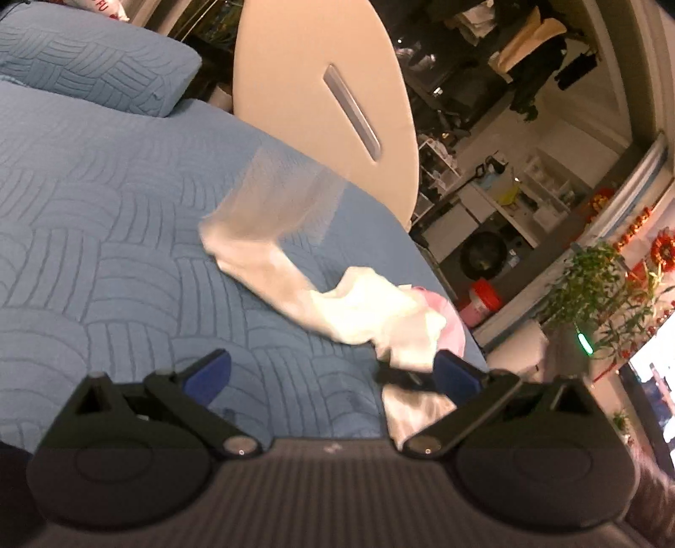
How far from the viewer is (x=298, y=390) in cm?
31.1

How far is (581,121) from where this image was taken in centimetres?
223.8

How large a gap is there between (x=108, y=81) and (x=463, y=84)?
351.4 cm

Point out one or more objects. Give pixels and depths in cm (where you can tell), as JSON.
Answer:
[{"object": "white garment", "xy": [363, 308]}, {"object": "cream oval board", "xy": [321, 84], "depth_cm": 93.9}, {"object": "blue pillow", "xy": [97, 55]}, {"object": "red bucket", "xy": [485, 295], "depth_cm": 248.7}, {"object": "blue bedspread", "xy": [106, 261], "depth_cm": 24.1}, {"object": "plant", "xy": [591, 287], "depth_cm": 170.2}]

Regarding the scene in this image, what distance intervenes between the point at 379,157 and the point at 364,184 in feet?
0.431

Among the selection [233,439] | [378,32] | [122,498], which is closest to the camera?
[122,498]

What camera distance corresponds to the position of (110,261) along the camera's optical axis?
0.245 meters

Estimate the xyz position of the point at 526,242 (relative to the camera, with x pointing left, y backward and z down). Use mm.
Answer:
(-1866, -2637, -386)

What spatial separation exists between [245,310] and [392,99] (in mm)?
1029

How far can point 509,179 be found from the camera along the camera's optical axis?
3.038m

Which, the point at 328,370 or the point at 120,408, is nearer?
the point at 120,408

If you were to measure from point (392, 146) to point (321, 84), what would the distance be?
0.380 metres

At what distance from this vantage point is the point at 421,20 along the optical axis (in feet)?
7.778

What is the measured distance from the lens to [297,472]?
0.052m

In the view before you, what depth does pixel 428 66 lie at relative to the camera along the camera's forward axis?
2.709 meters

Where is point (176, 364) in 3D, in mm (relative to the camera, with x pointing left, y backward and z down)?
(134, -235, 70)

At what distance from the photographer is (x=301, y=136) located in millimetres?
1060

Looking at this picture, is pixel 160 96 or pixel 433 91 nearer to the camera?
pixel 160 96
